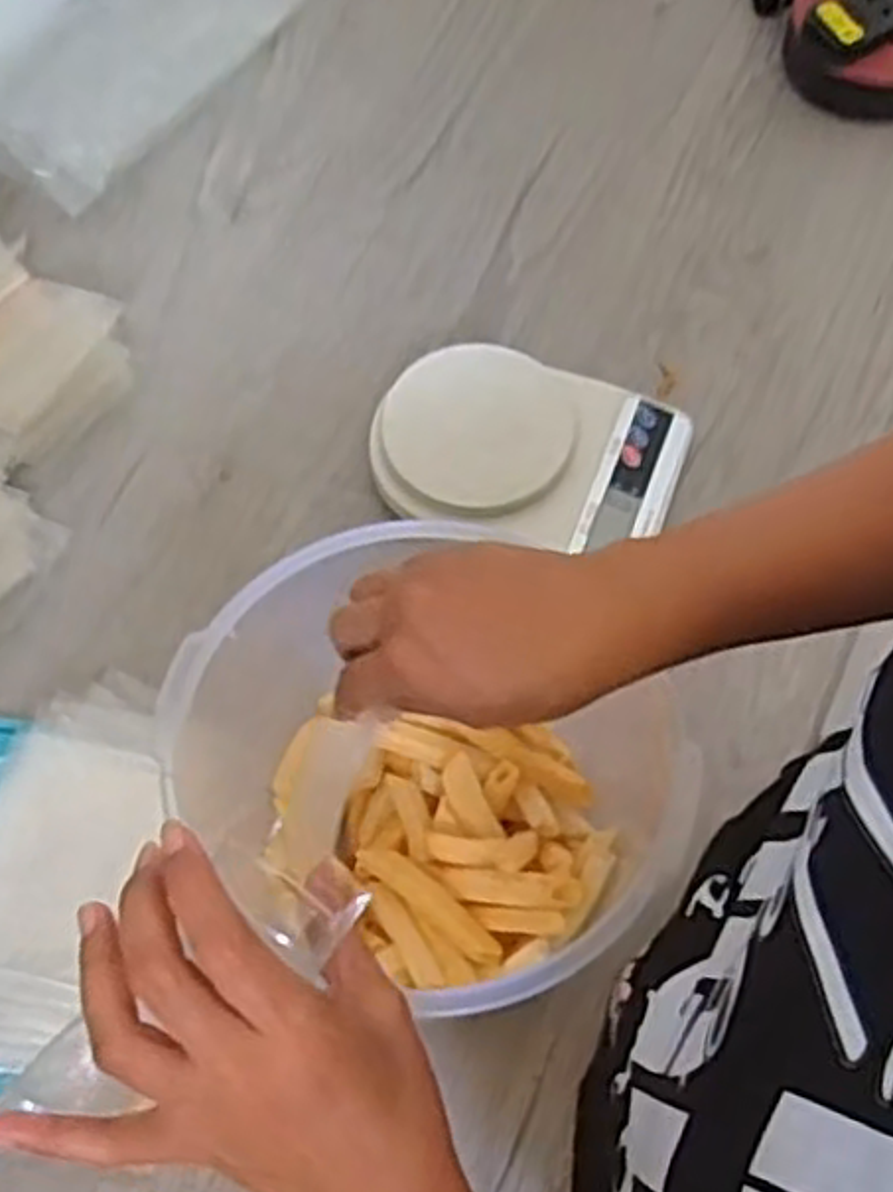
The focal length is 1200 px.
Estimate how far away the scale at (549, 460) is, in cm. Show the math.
Opposite edges: (373, 415), (679, 480)
Real span ≈ 18.7 cm
Span in pixels = √((679 - 373)² + (480 - 415)²) = 313 px
Distance = focal length · real span / span in pixels = 1200 · 18.7 / 313 = 71.7 cm
